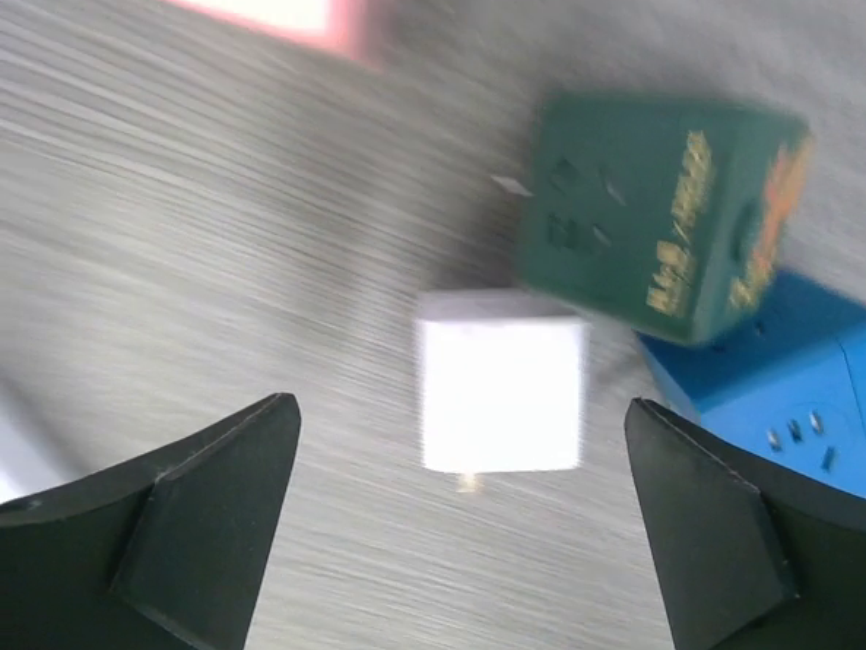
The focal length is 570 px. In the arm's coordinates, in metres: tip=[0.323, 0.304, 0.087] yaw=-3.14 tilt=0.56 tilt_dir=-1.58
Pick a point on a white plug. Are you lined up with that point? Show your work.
White plug: at (501, 392)
Spot straight below the gripper: (460, 354)
Error right in the image ~ 0.014 m
Error up in the image ~ -0.013 m
Image right, in the arm's axes = (cos(yaw), sin(yaw)) = (cos(-3.14), sin(-3.14)) = (-1.000, -0.002)
Image up, in the arm's axes = (-sin(yaw), cos(yaw)) = (0.002, -1.000)
Move = error right * image right + error up * image up = 0.014 * (-1.000, -0.002) + (-0.013) * (0.002, -1.000) = (-0.014, 0.013) m
Target = tip + move = (0.323, 0.304) + (-0.014, 0.013) = (0.309, 0.317) m
Length of the move = sqrt((-0.014)**2 + 0.013**2) = 0.019 m
Lined up (within 0.02 m)? 0.019 < 0.02, so yes
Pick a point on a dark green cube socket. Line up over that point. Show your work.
Dark green cube socket: at (657, 224)
Spot straight below the gripper: (460, 354)
Error right in the image ~ 0.047 m
Error up in the image ~ 0.048 m
Image right, in the arm's axes = (cos(yaw), sin(yaw)) = (cos(-3.14), sin(-3.14)) = (-1.000, -0.002)
Image up, in the arm's axes = (-sin(yaw), cos(yaw)) = (0.002, -1.000)
Move = error right * image right + error up * image up = 0.047 * (-1.000, -0.002) + 0.048 * (0.002, -1.000) = (-0.047, -0.048) m
Target = tip + move = (0.323, 0.304) + (-0.047, -0.048) = (0.276, 0.256) m
Length of the move = sqrt((-0.047)**2 + (-0.048)**2) = 0.067 m
Lined up before the move (within 0.02 m)? 0.067 >= 0.02, so no
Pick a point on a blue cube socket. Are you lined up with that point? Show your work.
Blue cube socket: at (796, 392)
Spot straight below the gripper: (460, 354)
Error right in the image ~ 0.094 m
Error up in the image ~ 0.001 m
Image right, in the arm's axes = (cos(yaw), sin(yaw)) = (cos(-3.14), sin(-3.14)) = (-1.000, -0.002)
Image up, in the arm's axes = (-sin(yaw), cos(yaw)) = (0.002, -1.000)
Move = error right * image right + error up * image up = 0.094 * (-1.000, -0.002) + 0.001 * (0.002, -1.000) = (-0.094, -0.001) m
Target = tip + move = (0.323, 0.304) + (-0.094, -0.001) = (0.229, 0.303) m
Length of the move = sqrt((-0.094)**2 + (-0.001)**2) = 0.094 m
Lined up (within 0.02 m)? 0.094 >= 0.02, so no
